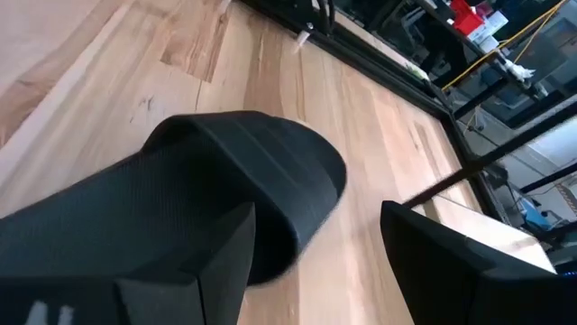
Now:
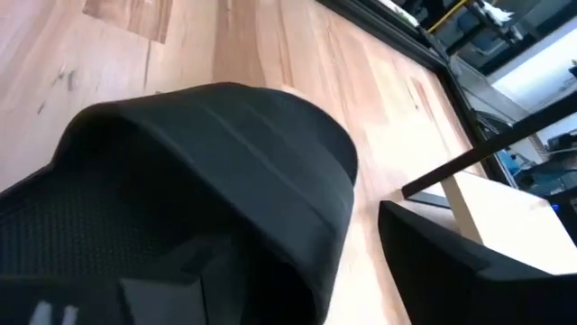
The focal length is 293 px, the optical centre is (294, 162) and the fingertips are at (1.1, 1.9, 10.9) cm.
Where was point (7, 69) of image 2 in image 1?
[114, 93]
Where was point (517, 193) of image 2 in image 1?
[503, 226]
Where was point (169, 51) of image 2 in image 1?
[213, 89]
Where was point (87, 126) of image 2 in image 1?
[168, 128]
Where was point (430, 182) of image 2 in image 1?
[416, 204]
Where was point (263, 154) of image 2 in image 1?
[271, 156]
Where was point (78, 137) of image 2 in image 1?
[160, 135]
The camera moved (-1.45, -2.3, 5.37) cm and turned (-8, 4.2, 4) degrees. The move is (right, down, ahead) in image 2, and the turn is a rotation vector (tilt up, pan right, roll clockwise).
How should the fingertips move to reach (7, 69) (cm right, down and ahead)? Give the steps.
Match in image 1: (114, 93)
Lens distortion: small
Corrected for the turn = (114, 93) rotated by (8, -4.2, -4) degrees = (68, 58)
Shift in x = 68 - 7 = 61 px
Pixels from centre = 68 - 294 = -226 px
Depth = (focal length · move right - pixels from centre · move ahead) / shift = (293 · (-1.45) - (-226) · 5.37) / 61 = (-424.85 - (-1213.62)) / 61 = 788.77 / 61 = 12.9 cm
Right of the camera ≈ -12.8 cm
Down from the camera ≈ -4.1 cm
Offset = (right, down, depth) - fingertips = (-12.8, -4.1, 12.9) - (1.1, 1.9, 10.9) = (-13.9, -6.0, 2.0) cm
Is that point where the fingertips would close? no
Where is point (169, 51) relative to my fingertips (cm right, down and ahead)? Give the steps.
Match in image 1: (213, 89)
Lens distortion: small
Corrected for the turn = (213, 89) rotated by (8, -4.2, -4) degrees = (178, 48)
Shift in x = 178 - 169 = 9 px, too small to triangulate
Estimated depth ≈ 18.3 cm
Right of the camera = (x - centre x) · depth / focal length = (169 - 294) · 18.3 / 293 = -7.8 cm
Down from the camera = (y - centre y) · depth / focal length = (51 - 162) · 18.3 / 293 = -6.9 cm
Offset = (right, down, depth) - fingertips = (-7.8, -6.9, 18.3) - (1.1, 1.9, 10.9) = (-8.9, -8.8, 7.4) cm
Is that point where the fingertips would close? no
